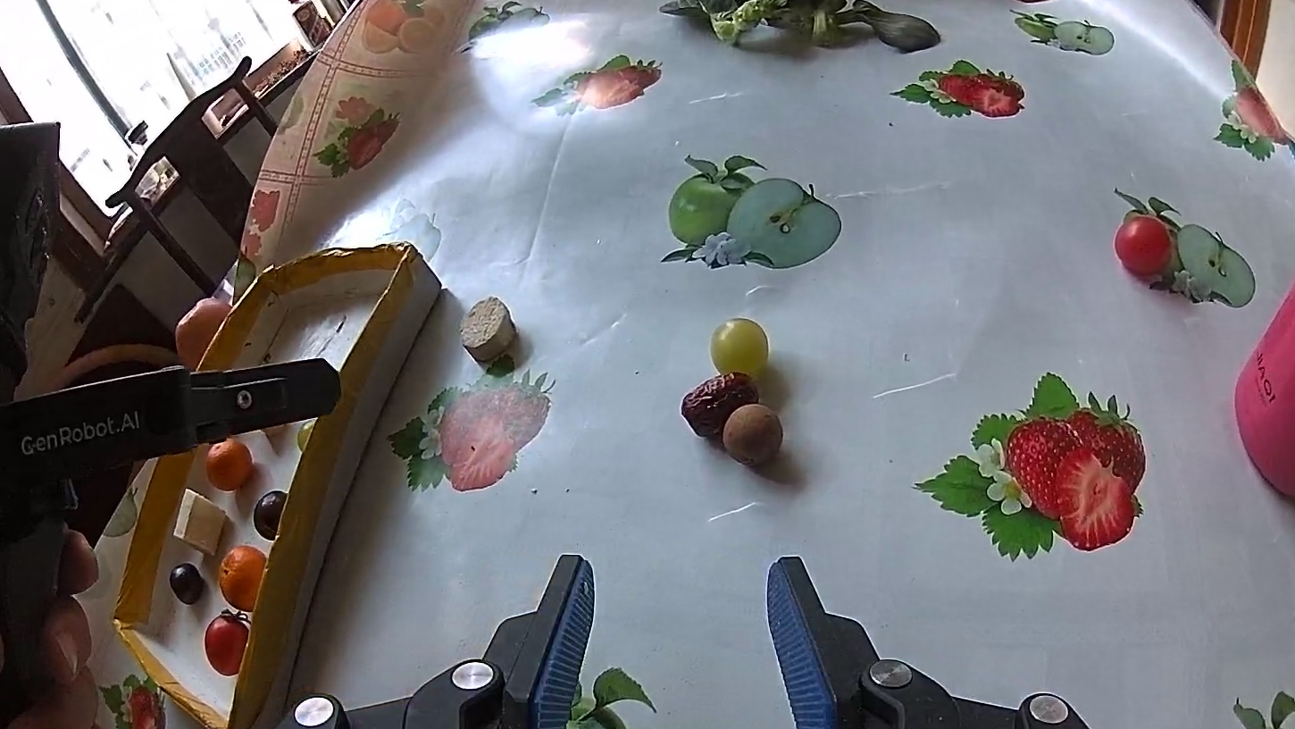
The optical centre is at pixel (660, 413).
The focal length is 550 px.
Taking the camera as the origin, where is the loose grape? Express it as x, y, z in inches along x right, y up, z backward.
(1.0, 1.3, -8.5)
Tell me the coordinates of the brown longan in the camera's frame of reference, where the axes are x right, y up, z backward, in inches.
(1.1, -0.1, -7.5)
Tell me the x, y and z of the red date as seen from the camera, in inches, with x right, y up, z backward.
(0.6, 0.4, -8.0)
